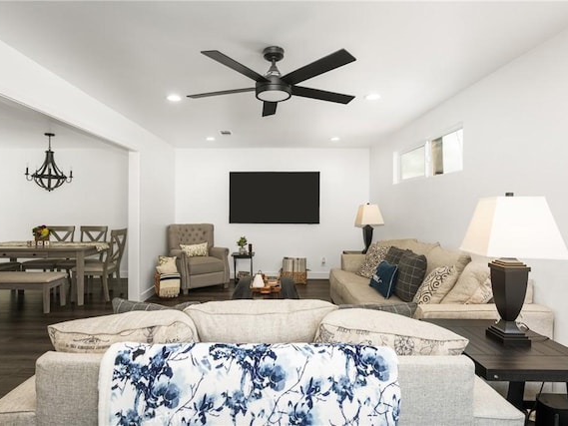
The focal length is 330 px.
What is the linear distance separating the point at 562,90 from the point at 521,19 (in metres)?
0.56

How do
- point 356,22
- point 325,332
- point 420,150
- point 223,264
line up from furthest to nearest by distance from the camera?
point 223,264, point 420,150, point 356,22, point 325,332

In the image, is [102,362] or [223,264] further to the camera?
[223,264]

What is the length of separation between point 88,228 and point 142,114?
9.05 ft

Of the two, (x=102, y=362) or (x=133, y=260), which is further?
(x=133, y=260)

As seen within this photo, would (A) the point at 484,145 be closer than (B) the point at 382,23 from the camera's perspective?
No

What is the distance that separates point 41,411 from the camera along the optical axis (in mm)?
1055

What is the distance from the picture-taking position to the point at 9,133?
506cm

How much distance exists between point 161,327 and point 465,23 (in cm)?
242

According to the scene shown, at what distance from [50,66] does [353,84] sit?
2.61m

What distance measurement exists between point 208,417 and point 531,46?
3061mm

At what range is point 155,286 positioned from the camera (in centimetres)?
503

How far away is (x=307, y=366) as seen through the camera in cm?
104

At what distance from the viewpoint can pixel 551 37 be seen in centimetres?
230

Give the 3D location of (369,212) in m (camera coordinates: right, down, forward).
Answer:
(1.26, -0.01, 4.91)

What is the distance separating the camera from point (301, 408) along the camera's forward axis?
3.34 feet

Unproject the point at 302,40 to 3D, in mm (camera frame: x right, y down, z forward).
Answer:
(128, -1187, 2268)

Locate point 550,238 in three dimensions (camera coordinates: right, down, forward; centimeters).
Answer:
(123, 12, 156)

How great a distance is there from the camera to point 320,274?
249 inches

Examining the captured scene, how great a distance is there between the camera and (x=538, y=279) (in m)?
2.43

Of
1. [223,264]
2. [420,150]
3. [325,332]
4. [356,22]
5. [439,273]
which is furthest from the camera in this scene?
[223,264]

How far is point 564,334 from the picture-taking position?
86.9 inches

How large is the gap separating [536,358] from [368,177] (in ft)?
16.5
